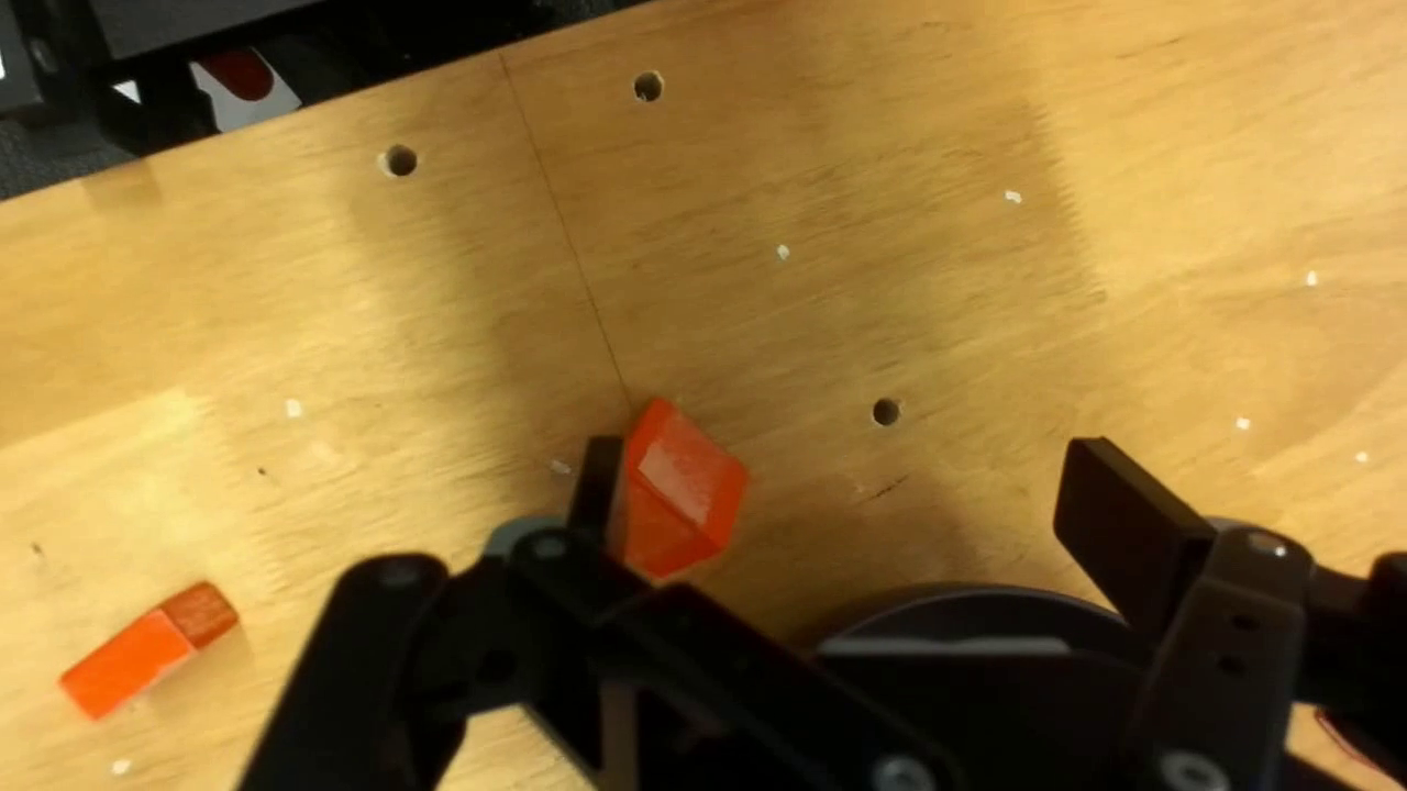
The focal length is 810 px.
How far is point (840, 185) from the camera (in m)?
0.268
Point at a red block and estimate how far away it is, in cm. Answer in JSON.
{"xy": [686, 481], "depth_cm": 23.4}
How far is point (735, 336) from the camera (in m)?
0.264
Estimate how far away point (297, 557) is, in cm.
24.8
